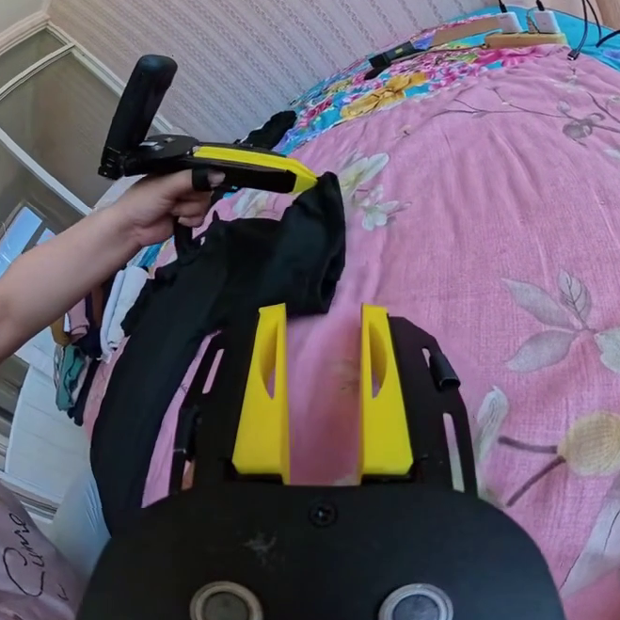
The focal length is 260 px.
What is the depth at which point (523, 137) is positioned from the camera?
6.22 inches

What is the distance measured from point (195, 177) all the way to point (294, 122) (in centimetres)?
89.8

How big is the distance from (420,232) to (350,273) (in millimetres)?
67

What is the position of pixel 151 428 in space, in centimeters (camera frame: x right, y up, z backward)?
(-20.5, -15.2, -28.7)

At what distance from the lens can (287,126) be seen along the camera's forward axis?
0.836 metres

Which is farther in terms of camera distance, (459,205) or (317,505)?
(459,205)

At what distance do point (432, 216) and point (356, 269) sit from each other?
3.05 inches

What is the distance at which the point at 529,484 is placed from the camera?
71mm

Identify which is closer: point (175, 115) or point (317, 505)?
point (317, 505)

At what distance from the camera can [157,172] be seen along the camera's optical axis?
0.180 metres

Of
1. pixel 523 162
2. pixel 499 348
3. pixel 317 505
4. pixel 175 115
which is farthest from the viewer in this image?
pixel 175 115

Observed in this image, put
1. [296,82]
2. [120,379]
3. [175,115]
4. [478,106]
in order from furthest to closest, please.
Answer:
1. [175,115]
2. [296,82]
3. [120,379]
4. [478,106]

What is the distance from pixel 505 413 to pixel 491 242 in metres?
0.111

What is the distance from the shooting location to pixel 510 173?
0.512 ft

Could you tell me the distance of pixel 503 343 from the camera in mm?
116

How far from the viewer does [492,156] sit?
174 millimetres

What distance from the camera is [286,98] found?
1.389 meters

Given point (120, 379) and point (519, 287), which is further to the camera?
point (120, 379)

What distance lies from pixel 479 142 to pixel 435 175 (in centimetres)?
6.1

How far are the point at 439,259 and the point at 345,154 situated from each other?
0.893 feet

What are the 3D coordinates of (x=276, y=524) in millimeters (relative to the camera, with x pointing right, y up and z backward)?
(-7, -43, -42)

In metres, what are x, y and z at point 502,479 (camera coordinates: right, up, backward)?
(0.082, -0.074, -0.081)

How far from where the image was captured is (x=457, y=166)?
0.196m
